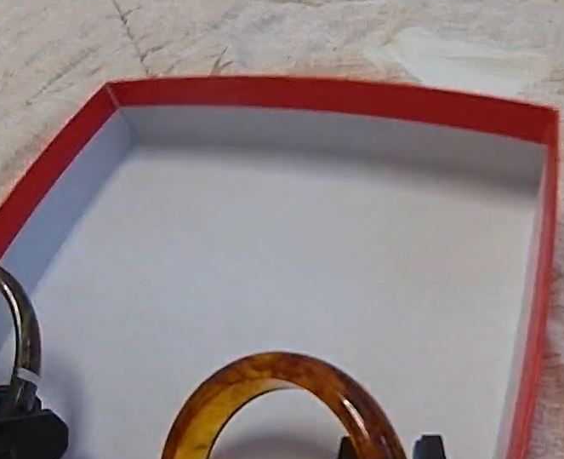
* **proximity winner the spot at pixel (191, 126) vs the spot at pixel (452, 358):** spot at pixel (452, 358)
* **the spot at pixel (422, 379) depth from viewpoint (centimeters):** 15
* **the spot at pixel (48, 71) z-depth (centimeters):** 39
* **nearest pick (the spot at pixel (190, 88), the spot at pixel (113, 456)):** spot at pixel (113, 456)
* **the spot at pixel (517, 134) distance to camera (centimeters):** 18
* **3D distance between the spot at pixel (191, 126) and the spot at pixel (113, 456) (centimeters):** 15
